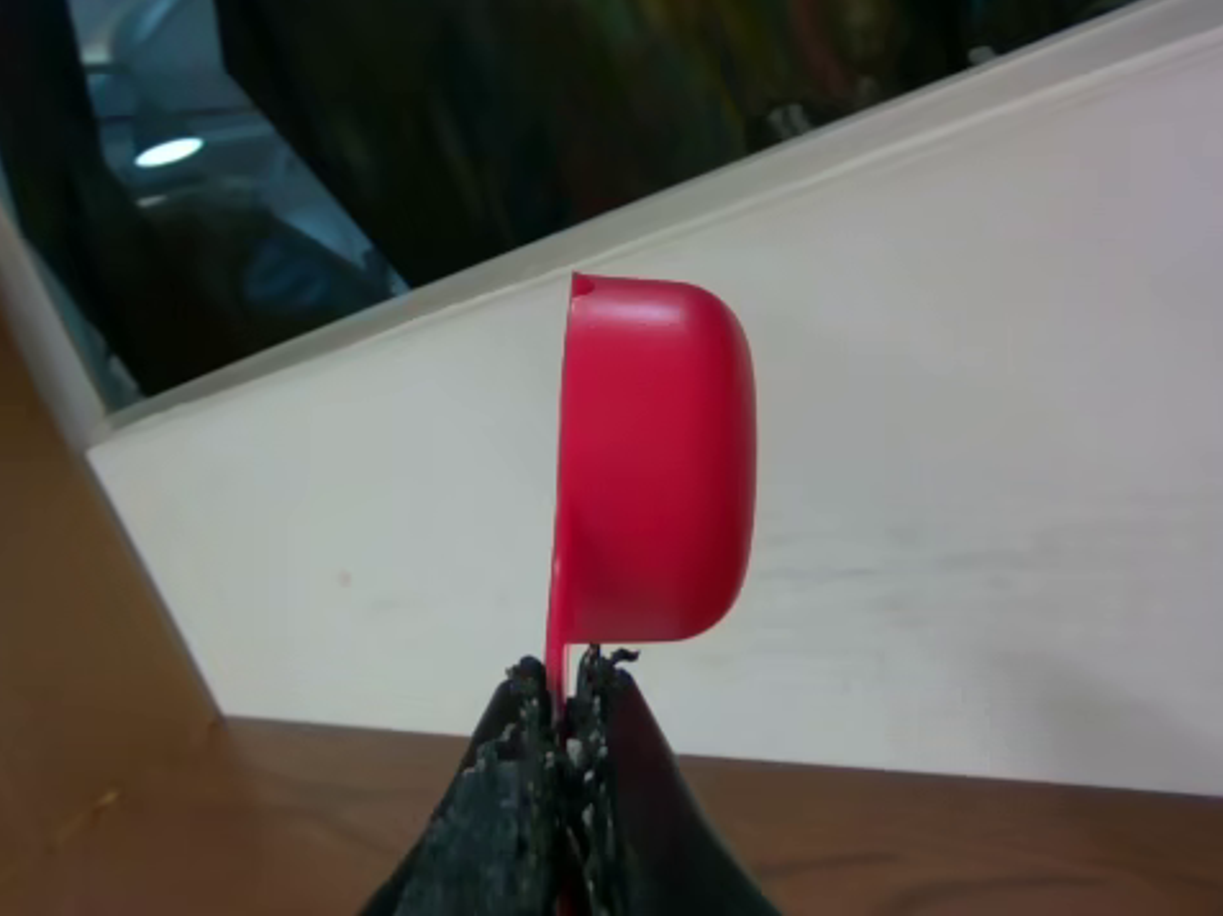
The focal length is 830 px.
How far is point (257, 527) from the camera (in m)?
0.811
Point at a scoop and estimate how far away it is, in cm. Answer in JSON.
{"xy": [655, 450], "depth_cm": 9.5}
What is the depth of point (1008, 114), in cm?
36.0
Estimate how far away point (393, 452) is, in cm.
66.0
